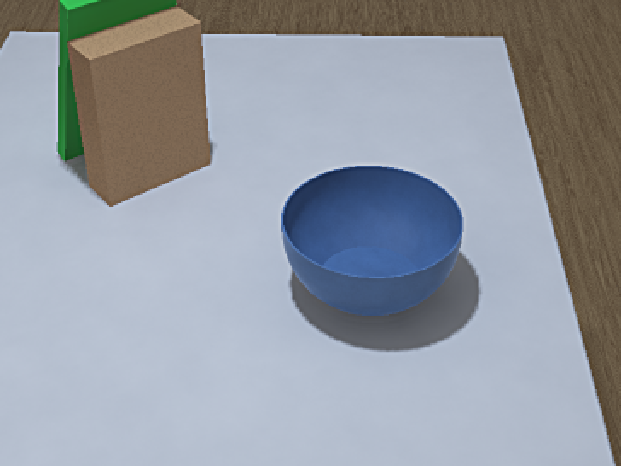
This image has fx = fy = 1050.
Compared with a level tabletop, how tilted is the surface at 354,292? About 82°
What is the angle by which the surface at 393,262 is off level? About 1°
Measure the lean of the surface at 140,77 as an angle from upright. About 0°
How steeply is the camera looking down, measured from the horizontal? About 39°
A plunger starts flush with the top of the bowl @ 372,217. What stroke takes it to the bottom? About 7 centimetres
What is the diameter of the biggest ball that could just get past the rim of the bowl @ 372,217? About 15 centimetres
